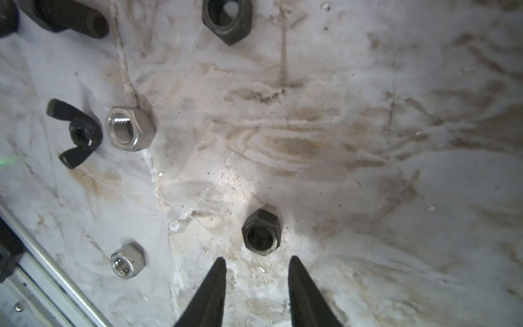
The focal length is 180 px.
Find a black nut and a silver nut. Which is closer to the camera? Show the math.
Black nut: at (231, 29), depth ≈ 8.2 cm
Silver nut: at (129, 126), depth ≈ 11.0 cm
Depths: 8.2 < 11.0
Answer: black nut
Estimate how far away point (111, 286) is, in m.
0.16
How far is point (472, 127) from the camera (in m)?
0.08
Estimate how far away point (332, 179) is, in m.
0.10
